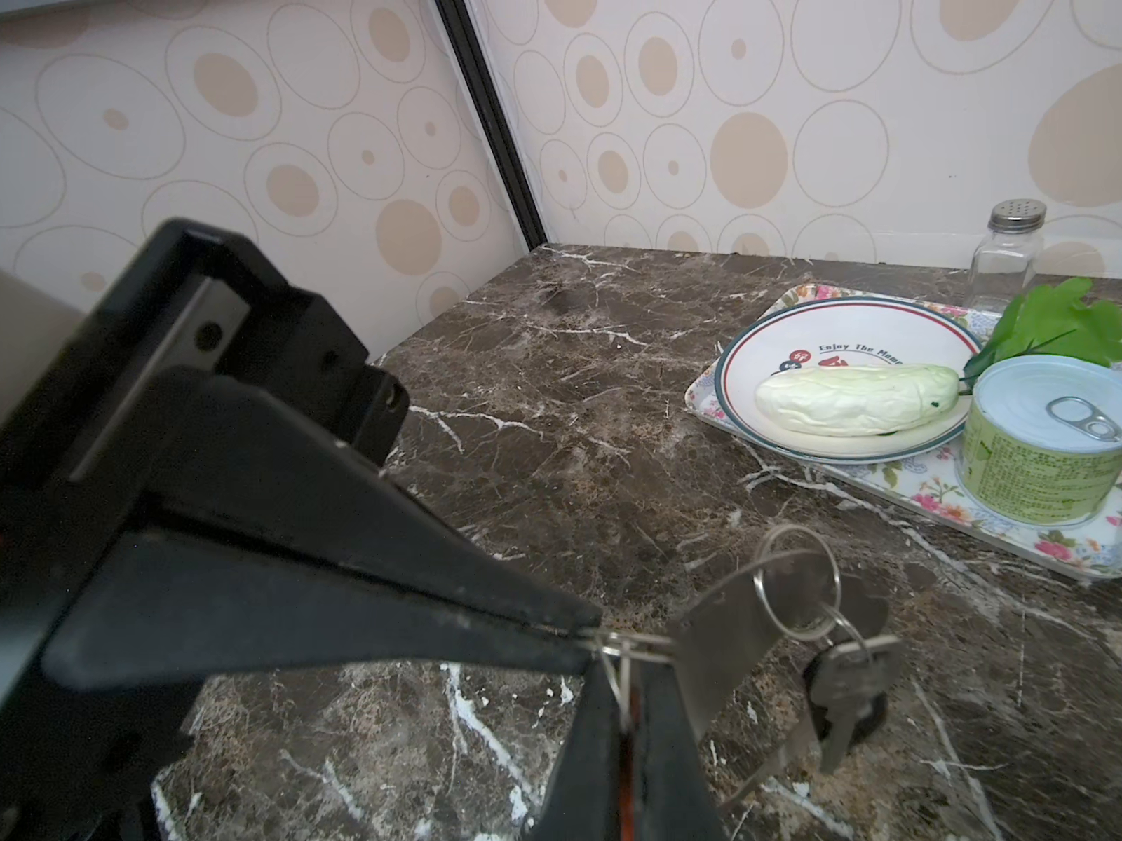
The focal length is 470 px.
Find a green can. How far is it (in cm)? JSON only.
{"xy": [1059, 415], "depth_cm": 25.2}
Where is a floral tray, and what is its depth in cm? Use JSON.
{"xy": [1101, 550], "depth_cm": 25.5}
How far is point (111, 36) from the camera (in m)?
0.466
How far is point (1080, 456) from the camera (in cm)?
23.6
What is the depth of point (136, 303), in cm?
8.7
